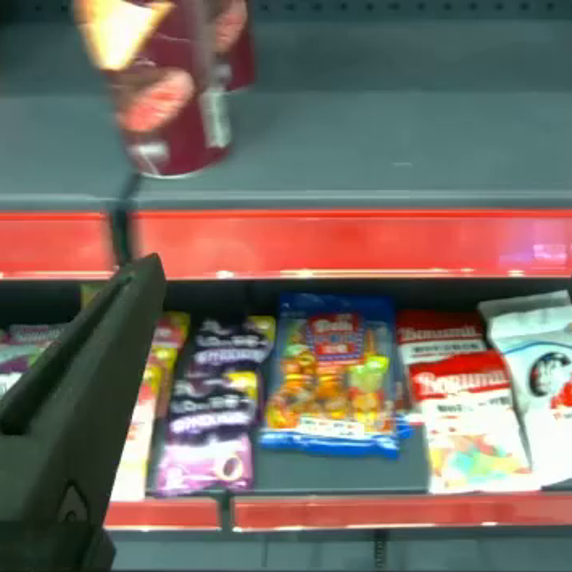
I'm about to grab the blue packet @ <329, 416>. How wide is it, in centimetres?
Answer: 15.4 cm, roughly.
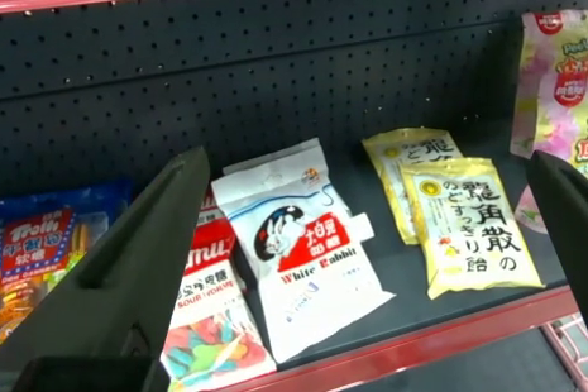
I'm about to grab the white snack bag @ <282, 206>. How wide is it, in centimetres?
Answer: 12.6 cm, roughly.
